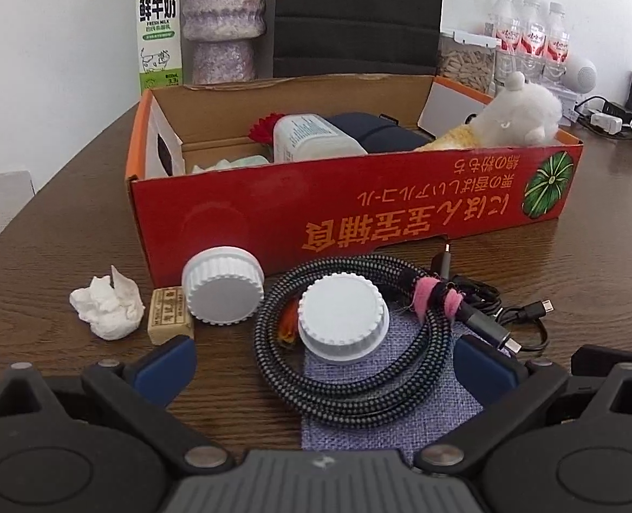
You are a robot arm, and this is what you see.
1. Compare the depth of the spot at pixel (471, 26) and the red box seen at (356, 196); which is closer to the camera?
the red box seen at (356, 196)
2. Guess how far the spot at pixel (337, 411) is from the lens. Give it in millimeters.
148 millimeters
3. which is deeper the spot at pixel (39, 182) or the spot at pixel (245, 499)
the spot at pixel (39, 182)
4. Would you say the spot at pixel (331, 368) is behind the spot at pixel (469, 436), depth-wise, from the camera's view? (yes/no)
yes
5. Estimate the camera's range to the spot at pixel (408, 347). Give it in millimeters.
174 millimeters
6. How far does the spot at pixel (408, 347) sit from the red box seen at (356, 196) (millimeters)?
87 millimeters
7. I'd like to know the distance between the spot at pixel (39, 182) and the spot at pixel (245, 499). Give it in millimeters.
960 millimeters
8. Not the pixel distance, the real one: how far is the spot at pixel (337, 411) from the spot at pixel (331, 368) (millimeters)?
27 millimeters
